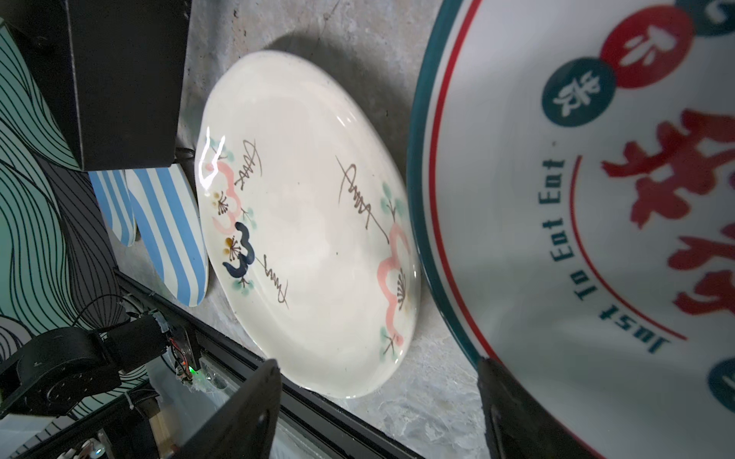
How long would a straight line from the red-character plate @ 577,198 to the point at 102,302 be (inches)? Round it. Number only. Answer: 34
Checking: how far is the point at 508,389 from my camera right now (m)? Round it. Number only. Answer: 0.08
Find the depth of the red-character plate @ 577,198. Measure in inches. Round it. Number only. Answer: 3
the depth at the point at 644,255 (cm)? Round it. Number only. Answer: 8
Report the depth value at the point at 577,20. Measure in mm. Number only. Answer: 76
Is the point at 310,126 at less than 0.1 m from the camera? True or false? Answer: false
